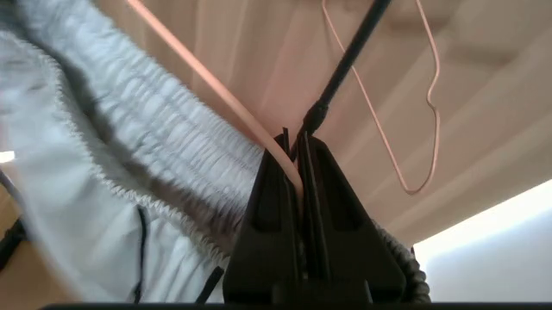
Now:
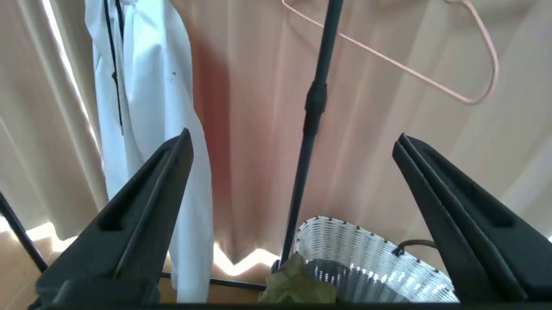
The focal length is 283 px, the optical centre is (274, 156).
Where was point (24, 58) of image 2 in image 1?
out of view
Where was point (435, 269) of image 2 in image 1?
hidden
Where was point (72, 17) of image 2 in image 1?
out of view
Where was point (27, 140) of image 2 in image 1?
out of view
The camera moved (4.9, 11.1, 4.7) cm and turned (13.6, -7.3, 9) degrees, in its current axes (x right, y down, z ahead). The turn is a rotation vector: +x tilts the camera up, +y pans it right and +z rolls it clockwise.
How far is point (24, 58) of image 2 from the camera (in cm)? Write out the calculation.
In image 1: out of view, so can't triangulate
Depth by eye ~ 56.0 cm
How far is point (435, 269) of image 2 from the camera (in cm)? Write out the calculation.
In image 1: hidden, so can't triangulate
Depth by eye ~ 62.7 cm
